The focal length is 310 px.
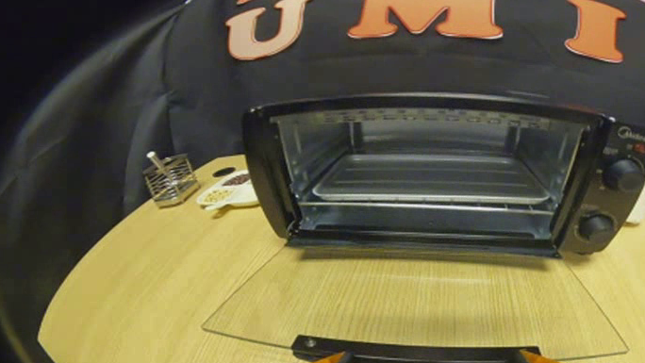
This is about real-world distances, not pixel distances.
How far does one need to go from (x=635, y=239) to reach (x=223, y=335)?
516mm

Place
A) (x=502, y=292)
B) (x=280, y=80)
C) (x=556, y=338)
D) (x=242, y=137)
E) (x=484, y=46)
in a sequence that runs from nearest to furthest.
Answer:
(x=556, y=338), (x=502, y=292), (x=242, y=137), (x=484, y=46), (x=280, y=80)

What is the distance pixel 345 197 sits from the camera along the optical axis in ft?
1.02

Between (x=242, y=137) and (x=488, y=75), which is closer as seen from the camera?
(x=242, y=137)

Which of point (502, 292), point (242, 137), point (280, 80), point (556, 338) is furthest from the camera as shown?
point (280, 80)

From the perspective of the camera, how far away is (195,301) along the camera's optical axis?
31.4cm

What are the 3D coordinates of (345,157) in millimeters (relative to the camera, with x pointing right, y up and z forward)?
(31, 38, 440)

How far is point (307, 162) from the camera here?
13.65 inches

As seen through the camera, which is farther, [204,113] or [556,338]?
[204,113]

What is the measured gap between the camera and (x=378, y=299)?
0.839ft

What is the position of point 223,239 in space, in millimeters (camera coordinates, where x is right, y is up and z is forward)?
(-145, -84, 423)

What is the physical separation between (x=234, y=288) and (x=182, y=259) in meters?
0.14

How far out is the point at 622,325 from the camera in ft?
0.46

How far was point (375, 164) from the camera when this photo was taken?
0.41m

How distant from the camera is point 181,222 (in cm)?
52.1

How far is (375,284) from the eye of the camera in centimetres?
27.7

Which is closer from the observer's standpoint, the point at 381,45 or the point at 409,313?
the point at 409,313

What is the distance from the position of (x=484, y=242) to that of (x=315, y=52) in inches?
29.12

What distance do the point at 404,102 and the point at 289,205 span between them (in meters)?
0.16

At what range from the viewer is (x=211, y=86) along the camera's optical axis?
0.96m

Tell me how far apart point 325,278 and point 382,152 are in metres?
0.25

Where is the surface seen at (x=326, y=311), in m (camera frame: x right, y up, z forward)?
(-0.002, -0.132, 0.257)

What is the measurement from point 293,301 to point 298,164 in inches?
6.18
